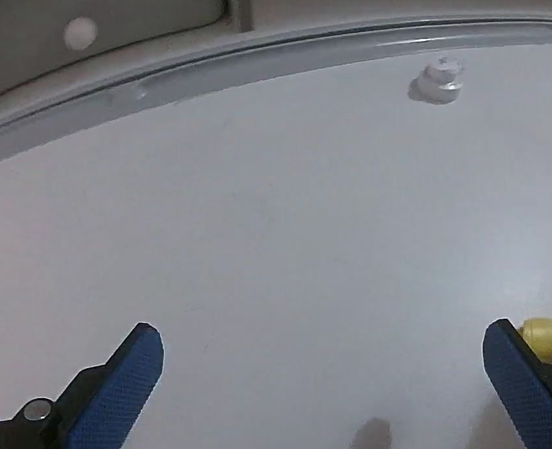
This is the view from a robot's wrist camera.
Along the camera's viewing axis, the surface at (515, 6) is 13 inches out.
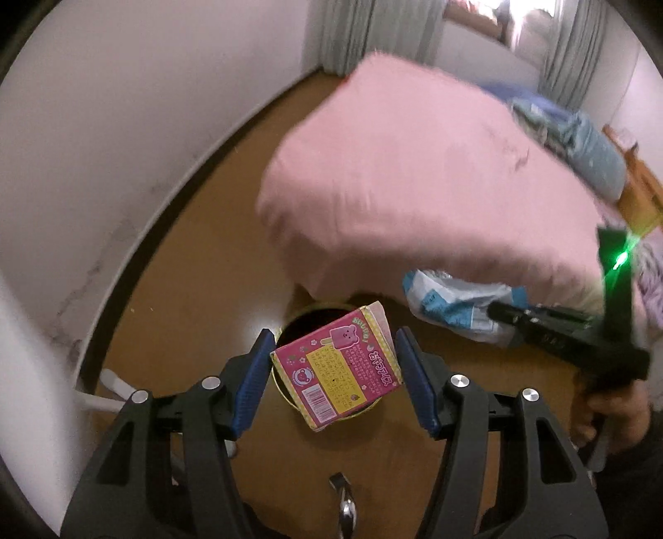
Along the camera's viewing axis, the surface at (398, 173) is 22 inches out.
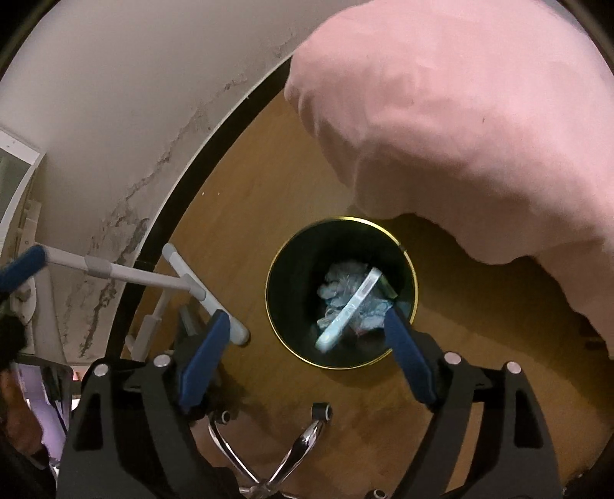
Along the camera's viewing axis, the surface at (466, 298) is 19 inches out.
